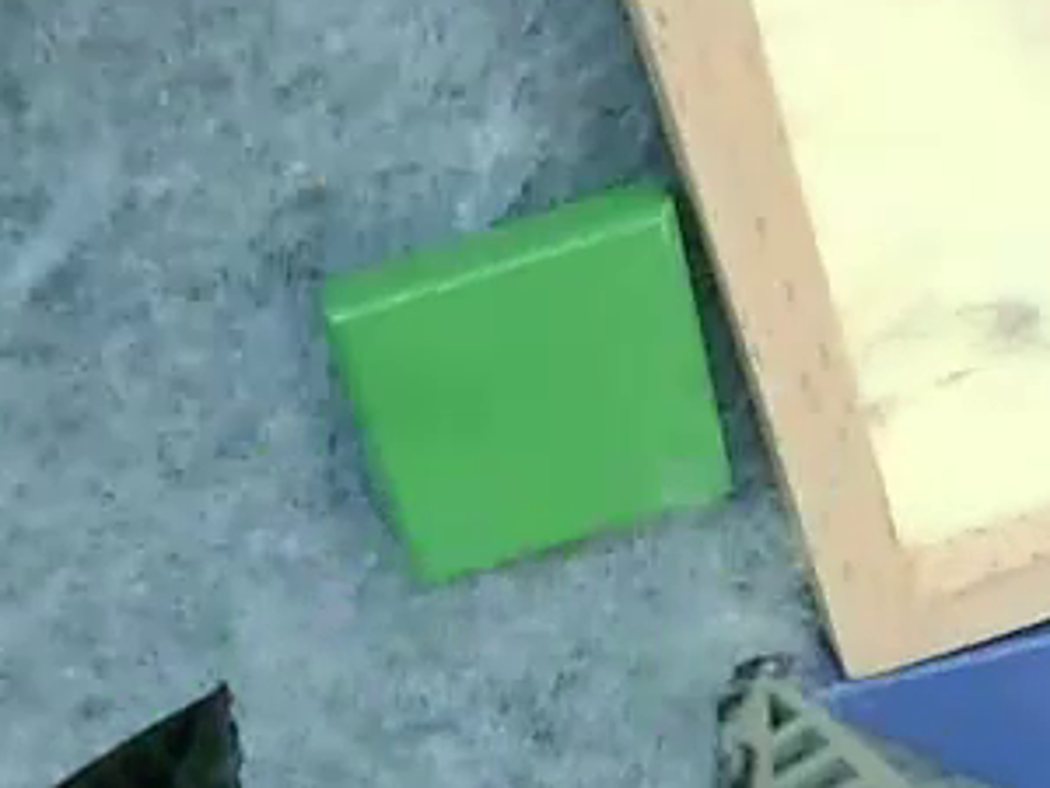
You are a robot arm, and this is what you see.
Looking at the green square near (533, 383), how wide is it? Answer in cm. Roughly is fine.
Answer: I'd put it at 3cm.
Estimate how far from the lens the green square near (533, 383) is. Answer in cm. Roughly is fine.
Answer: 16cm, roughly.
